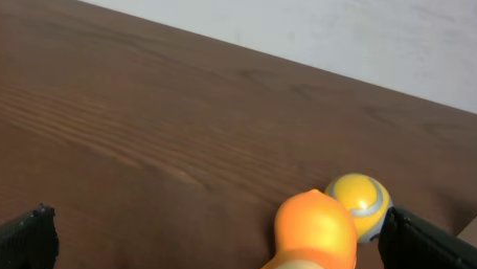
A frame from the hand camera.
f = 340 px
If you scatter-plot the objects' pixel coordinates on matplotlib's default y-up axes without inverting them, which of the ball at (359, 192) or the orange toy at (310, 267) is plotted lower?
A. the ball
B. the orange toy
A.
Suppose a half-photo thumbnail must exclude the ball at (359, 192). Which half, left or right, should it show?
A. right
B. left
B.
